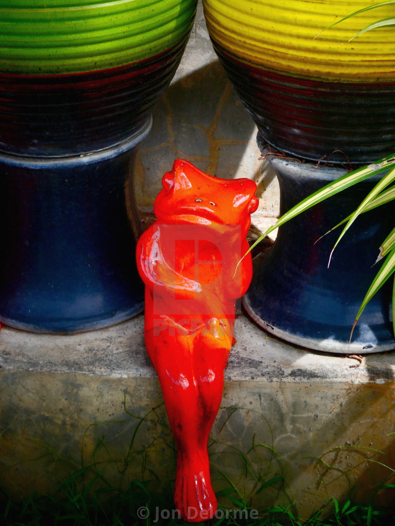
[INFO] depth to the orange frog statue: 32.7 in
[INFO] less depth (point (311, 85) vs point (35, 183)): point (311, 85)
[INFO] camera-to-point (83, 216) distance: 34.3 in
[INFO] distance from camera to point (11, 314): 36.0 in
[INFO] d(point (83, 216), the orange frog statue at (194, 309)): 6.5 in
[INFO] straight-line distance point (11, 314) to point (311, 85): 17.1 in
